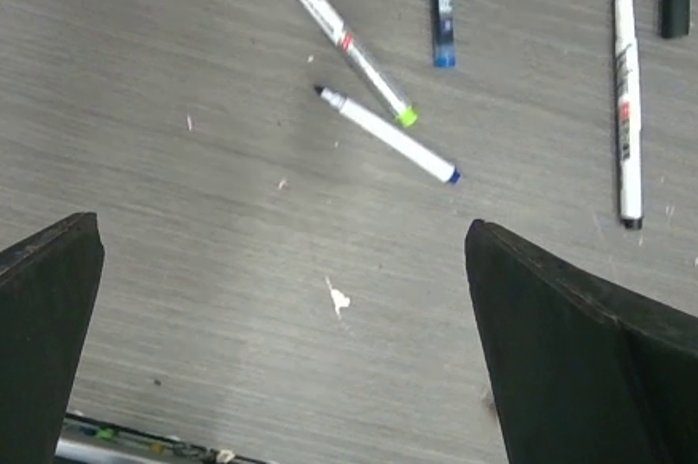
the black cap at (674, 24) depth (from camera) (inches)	12.4
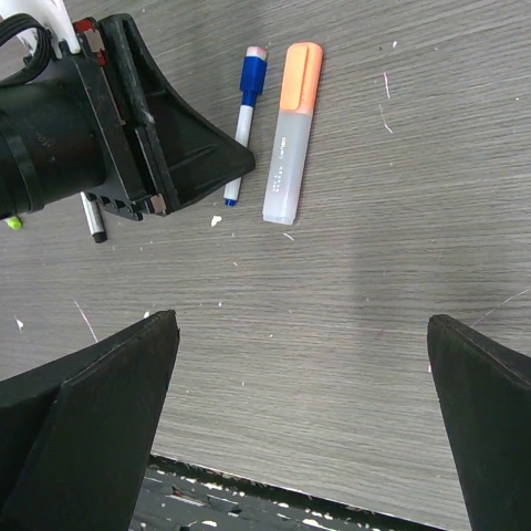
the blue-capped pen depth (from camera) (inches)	11.7
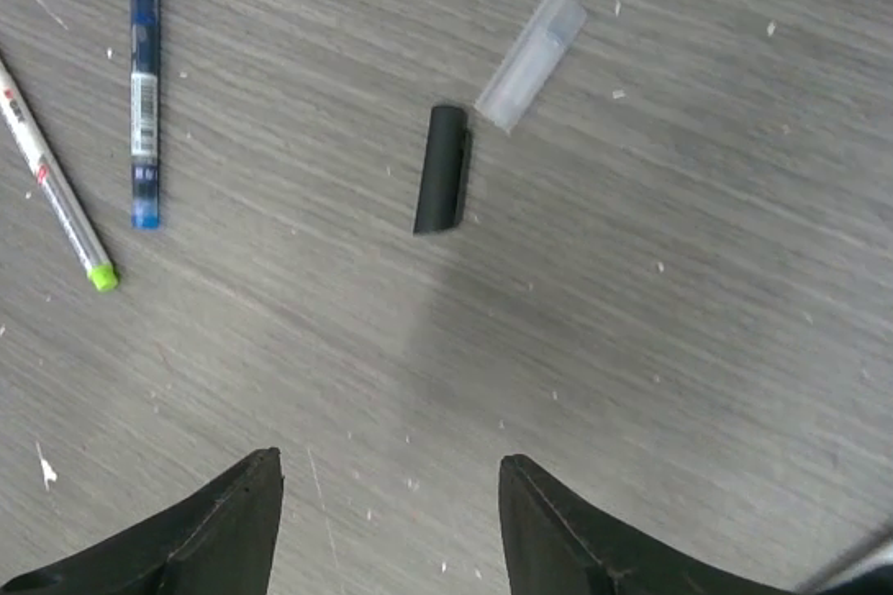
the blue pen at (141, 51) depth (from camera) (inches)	9.4
